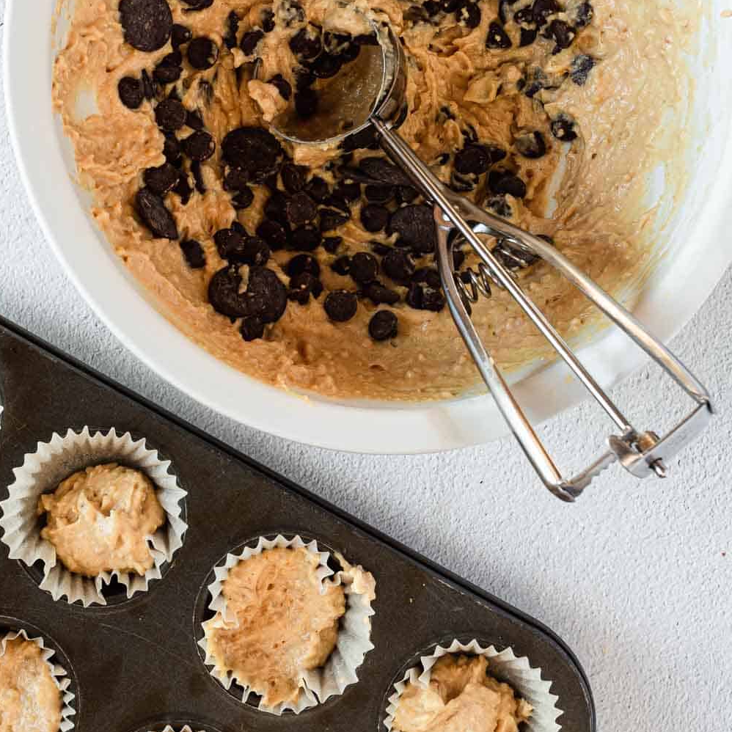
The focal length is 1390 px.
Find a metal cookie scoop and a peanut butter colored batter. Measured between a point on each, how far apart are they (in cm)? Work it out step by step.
Metal cookie scoop: pixel (512, 250), depth: about 53.1 cm
Peanut butter colored batter: pixel (434, 51), depth: about 55.2 cm
Offset across the image: about 8.5 cm
Depth offset = 55.2 - 53.1 = 2.1 cm
Straight-line distance = sqrt(offset across the image^2 + depth offset^2) = sqrt(8.5^2 + 2.1^2) = 8.8 cm
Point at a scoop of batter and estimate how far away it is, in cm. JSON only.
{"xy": [276, 623], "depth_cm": 57.3}
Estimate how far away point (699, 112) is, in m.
0.504
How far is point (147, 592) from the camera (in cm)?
56.2
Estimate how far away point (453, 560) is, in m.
0.584
